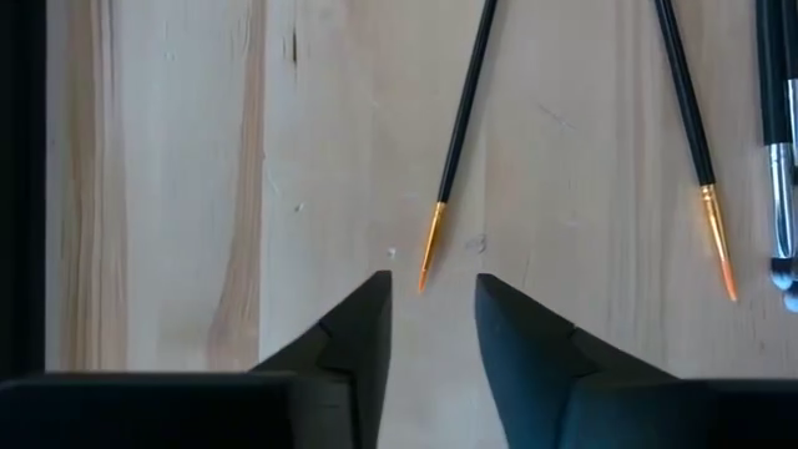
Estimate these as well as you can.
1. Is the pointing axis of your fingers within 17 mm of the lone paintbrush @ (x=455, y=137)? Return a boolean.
false
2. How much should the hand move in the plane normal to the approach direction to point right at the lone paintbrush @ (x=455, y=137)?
10 mm right, then 36 mm up
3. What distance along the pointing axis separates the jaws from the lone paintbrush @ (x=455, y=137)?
56 mm
